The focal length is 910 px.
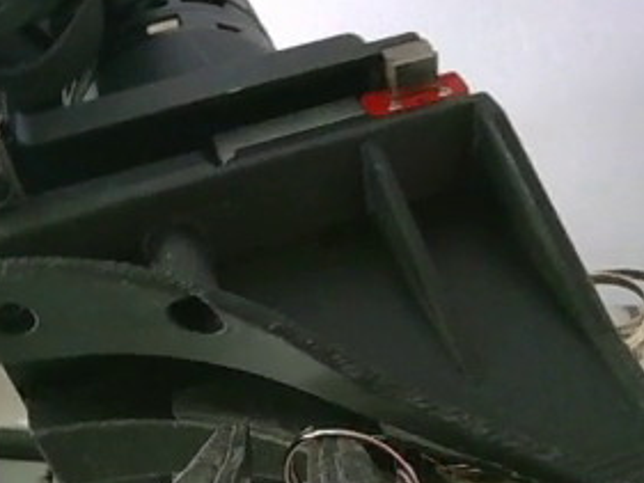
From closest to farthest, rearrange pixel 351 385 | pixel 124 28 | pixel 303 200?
pixel 351 385, pixel 303 200, pixel 124 28

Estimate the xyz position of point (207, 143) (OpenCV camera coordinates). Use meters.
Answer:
(-0.022, -0.018, 0.172)

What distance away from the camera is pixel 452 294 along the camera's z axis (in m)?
0.153

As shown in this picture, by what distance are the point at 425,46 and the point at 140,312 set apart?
7.2 centimetres

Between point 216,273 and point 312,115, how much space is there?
3.5 centimetres

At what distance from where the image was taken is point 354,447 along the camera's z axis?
12.6 centimetres

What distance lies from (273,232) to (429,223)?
2.9cm

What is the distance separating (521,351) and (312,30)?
0.531m

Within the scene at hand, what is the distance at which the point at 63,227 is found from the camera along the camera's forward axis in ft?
0.507

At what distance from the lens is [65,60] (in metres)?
0.205

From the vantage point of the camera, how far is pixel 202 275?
149 mm

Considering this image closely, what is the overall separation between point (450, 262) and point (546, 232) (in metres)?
0.017

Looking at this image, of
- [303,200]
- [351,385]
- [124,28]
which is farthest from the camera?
[124,28]

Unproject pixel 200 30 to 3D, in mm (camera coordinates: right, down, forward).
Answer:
(-27, -47, 207)

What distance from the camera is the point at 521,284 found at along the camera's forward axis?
0.502ft

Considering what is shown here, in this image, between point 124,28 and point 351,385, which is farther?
point 124,28

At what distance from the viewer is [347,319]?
5.98 inches

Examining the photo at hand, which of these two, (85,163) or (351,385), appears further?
(85,163)

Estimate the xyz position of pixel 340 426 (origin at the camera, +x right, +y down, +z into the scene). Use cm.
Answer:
(0.3, 3.3, 15.7)

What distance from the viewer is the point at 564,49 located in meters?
0.641

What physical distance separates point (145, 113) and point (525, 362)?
8.0cm

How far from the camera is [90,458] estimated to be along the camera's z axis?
179 millimetres
